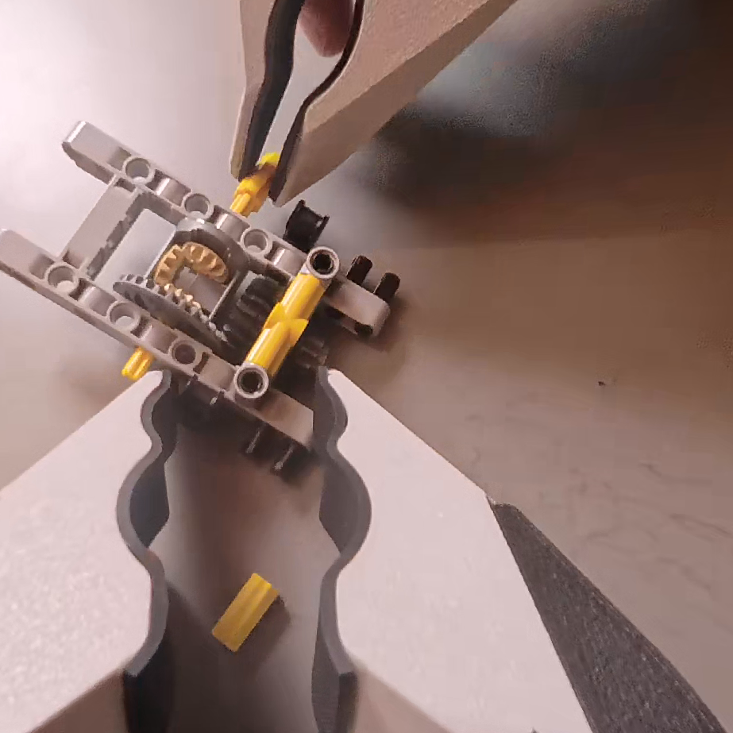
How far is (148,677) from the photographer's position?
0.064 m

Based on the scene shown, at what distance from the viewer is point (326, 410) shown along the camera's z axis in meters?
0.122

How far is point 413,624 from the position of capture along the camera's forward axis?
75mm

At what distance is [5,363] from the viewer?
151 millimetres

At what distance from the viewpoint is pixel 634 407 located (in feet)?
0.540

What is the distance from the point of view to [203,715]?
126 mm

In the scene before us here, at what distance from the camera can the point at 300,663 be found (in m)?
0.133

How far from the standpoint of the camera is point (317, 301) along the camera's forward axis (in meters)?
0.147

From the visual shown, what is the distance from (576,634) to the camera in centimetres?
7.8
